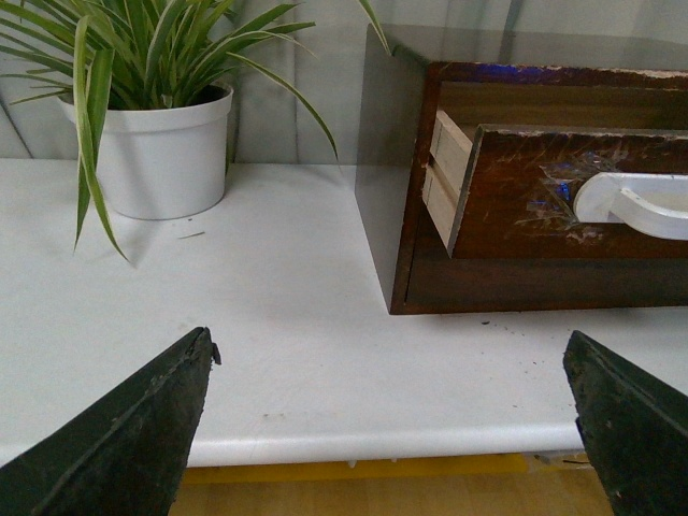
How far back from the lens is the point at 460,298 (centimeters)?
The point at 460,298 sits about 37.6 centimeters away.

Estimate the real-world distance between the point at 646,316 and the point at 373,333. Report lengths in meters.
About 0.265 meters.

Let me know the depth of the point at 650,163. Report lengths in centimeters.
The point at 650,163 sits about 22.4 centimeters away.

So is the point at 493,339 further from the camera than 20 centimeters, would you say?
Yep

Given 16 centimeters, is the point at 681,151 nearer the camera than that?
Nope

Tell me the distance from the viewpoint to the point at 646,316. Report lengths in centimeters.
It's about 40.3 centimeters away.

